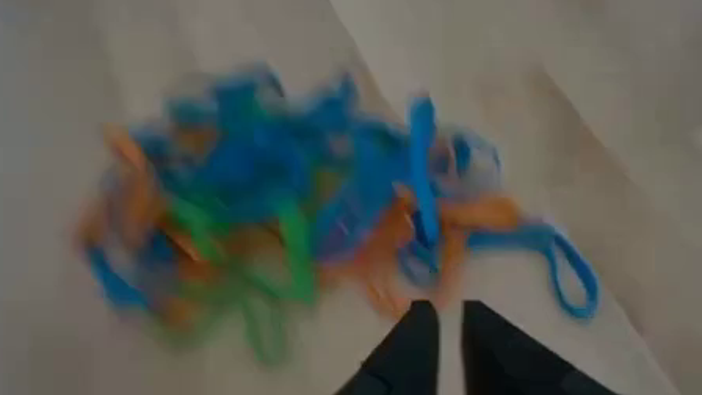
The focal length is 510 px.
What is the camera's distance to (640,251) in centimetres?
21.4

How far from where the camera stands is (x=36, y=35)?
1.083 ft

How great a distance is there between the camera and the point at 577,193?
233mm

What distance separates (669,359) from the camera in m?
0.190

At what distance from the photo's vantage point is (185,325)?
0.226m

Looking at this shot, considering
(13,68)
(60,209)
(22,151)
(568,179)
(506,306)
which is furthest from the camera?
(13,68)

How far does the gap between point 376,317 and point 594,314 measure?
0.094 m

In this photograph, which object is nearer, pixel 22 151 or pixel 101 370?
pixel 101 370

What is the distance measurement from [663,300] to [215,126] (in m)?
0.211

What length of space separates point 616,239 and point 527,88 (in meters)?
0.094

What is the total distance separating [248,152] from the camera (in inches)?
8.95

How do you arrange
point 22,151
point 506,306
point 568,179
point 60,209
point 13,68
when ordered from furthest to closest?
point 13,68, point 22,151, point 60,209, point 568,179, point 506,306

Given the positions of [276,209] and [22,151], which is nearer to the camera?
[276,209]

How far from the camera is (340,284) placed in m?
0.226

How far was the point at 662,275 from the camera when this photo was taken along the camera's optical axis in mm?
208

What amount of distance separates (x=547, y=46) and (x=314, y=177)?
0.513 feet

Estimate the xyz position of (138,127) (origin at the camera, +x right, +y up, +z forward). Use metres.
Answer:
(-0.111, 0.036, 0.285)

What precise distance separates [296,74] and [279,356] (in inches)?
6.09

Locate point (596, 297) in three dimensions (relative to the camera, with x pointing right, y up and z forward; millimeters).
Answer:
(106, -43, 206)

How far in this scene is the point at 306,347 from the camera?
0.702ft

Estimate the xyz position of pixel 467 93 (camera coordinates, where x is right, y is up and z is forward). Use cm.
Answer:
(6.3, 5.6, 27.0)

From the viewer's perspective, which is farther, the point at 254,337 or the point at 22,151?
the point at 22,151

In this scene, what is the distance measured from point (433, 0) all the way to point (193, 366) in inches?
9.39
